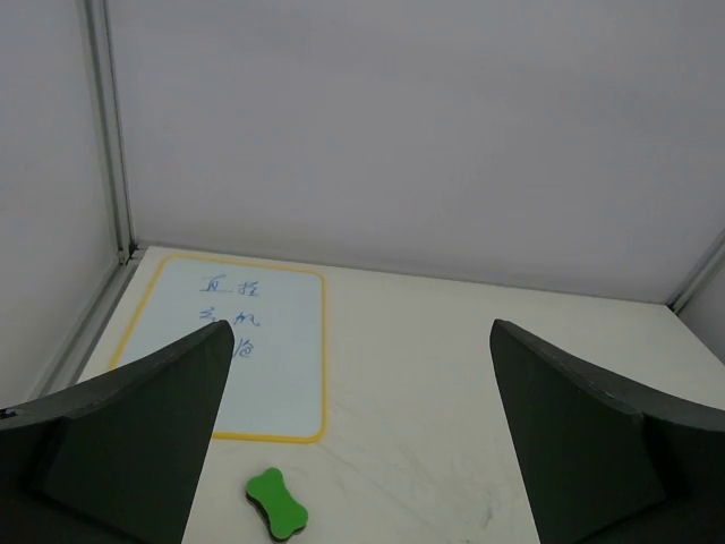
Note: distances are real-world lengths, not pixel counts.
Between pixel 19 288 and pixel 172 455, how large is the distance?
493 mm

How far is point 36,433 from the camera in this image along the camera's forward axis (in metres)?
0.063

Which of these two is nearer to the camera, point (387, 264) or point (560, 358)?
point (560, 358)

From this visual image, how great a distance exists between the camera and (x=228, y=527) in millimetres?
434

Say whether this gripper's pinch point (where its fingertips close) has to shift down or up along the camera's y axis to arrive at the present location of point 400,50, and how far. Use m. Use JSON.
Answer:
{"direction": "up", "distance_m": 0.350}

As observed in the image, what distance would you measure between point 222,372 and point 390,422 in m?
0.456

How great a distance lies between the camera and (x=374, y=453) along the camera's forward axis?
526mm

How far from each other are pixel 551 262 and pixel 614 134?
26.4cm

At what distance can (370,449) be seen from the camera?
1.736 feet

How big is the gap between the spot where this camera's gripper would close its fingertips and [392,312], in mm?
590

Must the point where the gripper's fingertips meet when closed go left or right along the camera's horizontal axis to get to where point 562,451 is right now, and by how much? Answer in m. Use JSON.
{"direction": "right", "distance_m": 0.045}

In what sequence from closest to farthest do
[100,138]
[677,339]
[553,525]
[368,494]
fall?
1. [553,525]
2. [368,494]
3. [100,138]
4. [677,339]

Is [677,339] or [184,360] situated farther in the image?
[677,339]

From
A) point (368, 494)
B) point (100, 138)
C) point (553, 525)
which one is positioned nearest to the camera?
point (553, 525)

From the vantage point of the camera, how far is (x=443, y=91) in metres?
0.677

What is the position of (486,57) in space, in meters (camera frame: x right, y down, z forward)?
(0.181, -0.328, 0.649)

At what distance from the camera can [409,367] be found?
64.6cm

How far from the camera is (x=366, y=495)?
48.3 centimetres

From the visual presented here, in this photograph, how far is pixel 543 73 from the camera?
0.666m

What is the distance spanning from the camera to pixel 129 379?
9.2 centimetres

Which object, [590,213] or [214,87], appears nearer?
[214,87]

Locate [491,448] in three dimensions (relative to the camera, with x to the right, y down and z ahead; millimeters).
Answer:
(162, 216, 561)

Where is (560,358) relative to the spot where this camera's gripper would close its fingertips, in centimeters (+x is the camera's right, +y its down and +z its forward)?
(4.9, 0.2, -4.4)

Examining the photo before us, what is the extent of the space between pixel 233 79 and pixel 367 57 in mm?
201

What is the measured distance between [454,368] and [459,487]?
0.186m

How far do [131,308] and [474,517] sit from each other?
0.529 meters

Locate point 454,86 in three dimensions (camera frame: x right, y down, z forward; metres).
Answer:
(0.139, -0.294, 0.674)
